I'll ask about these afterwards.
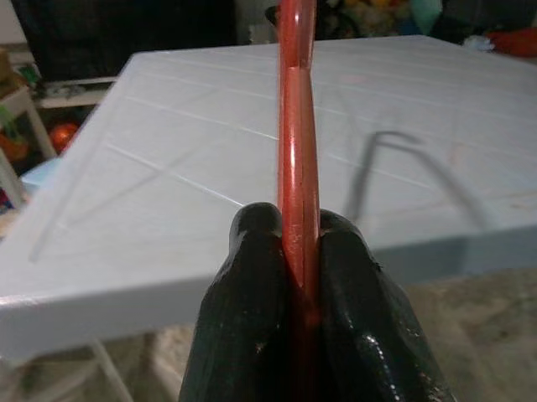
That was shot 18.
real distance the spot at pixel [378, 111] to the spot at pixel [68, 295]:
37 centimeters
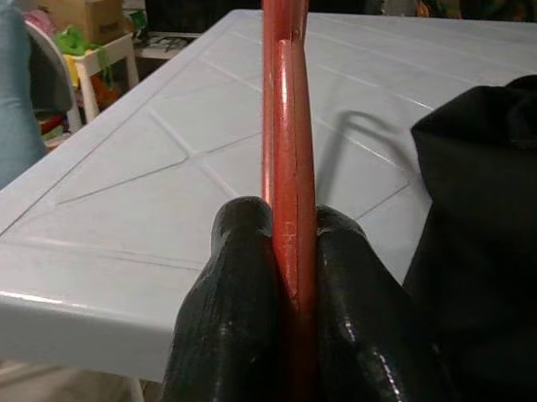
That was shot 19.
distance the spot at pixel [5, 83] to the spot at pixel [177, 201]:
60 centimeters
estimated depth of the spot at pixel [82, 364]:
18 centimeters
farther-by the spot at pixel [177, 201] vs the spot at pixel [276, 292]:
16 centimeters
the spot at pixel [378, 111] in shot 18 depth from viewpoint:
41 centimeters
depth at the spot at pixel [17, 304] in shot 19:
17 centimeters
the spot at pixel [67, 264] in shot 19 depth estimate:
18 centimeters
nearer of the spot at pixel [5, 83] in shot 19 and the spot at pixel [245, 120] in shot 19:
the spot at pixel [245, 120] in shot 19
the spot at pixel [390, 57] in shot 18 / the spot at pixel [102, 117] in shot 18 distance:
58 centimeters
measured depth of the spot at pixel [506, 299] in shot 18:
104 centimeters
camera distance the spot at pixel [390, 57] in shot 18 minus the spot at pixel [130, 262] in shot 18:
52 centimeters
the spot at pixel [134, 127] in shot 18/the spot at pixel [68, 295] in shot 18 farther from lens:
the spot at pixel [134, 127] in shot 18
